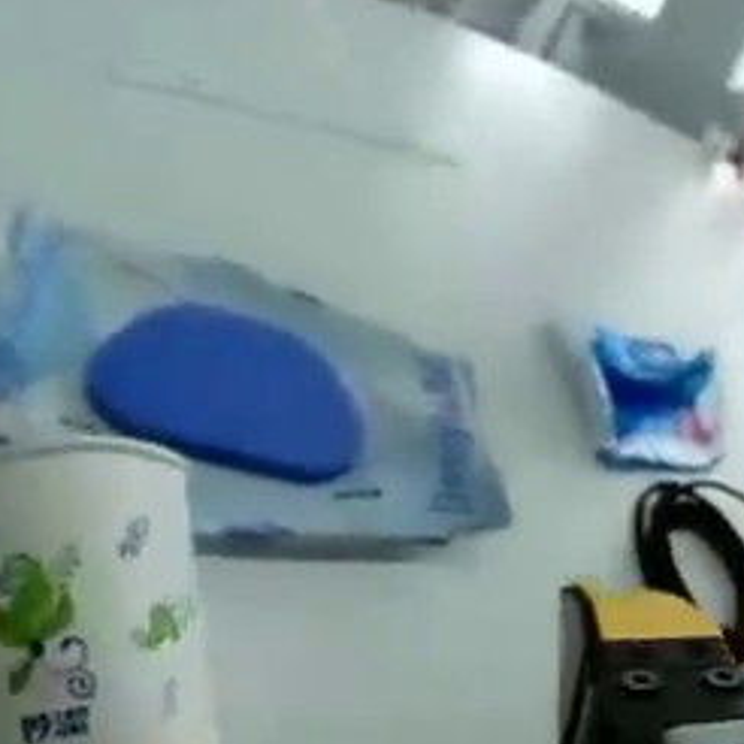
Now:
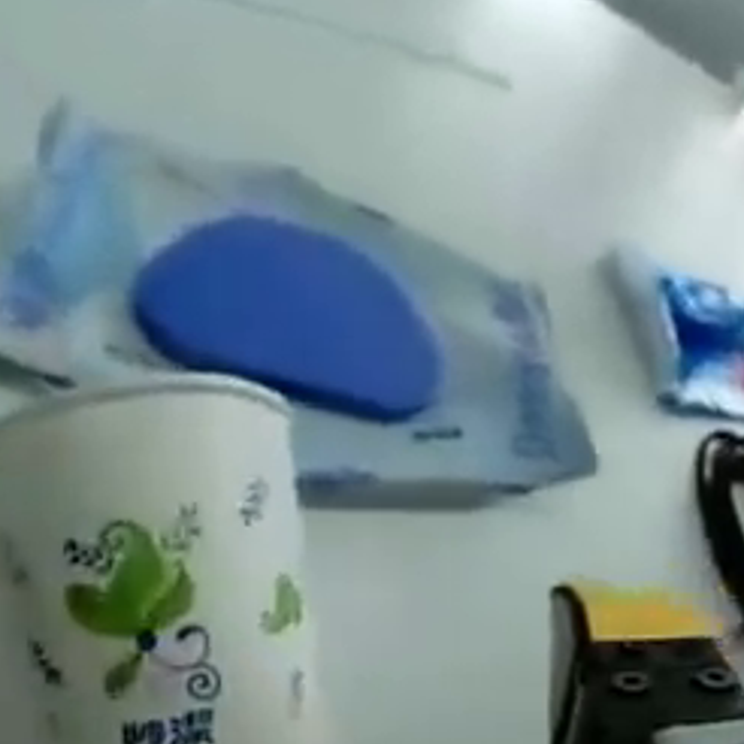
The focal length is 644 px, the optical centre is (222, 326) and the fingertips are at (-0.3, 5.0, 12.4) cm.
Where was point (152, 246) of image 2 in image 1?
[105, 332]
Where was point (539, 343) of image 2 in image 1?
[462, 410]
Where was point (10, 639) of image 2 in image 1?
out of view
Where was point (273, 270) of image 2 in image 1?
[211, 352]
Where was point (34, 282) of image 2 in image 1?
[1, 365]
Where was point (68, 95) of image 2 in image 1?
[32, 197]
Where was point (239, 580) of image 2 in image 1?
[117, 603]
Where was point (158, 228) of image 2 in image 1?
[111, 315]
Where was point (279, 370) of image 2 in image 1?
[210, 439]
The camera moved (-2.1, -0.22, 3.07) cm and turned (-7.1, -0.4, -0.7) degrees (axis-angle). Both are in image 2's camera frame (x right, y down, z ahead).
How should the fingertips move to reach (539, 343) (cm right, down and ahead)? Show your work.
In image 1: (462, 410)
Lens distortion: too large to triangulate
Estimated depth ≈ 23.3 cm
Right of the camera ≈ 12.6 cm
Down from the camera ≈ 0.6 cm
From the fingertips = (right, down, depth) - fingertips = (12.6, 0.6, 23.3) - (-0.3, 5.0, 12.4) = (12.9, -4.4, 10.9) cm
Between the fingers? no
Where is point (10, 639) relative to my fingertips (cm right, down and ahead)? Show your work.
In image 1: out of view, so can't triangulate
Estimated depth ≈ 14.2 cm
Right of the camera ≈ -5.3 cm
Down from the camera ≈ 7.9 cm
From the fingertips = (right, down, depth) - fingertips = (-5.3, 7.9, 14.2) - (-0.3, 5.0, 12.4) = (-5.0, 2.9, 1.8) cm
Between the fingers? no
